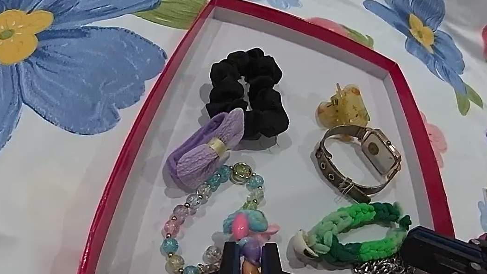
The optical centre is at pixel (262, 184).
Write the position of the black scrunchie relative to the camera as x, y, z, in inches, using the axes x forward, y right, z up. (7.1, 0.4, 1.5)
Report the vector from the camera to the purple hair clip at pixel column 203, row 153 as three numbers in inches, with axes x forward, y right, z up. (5.6, -0.9, 0.5)
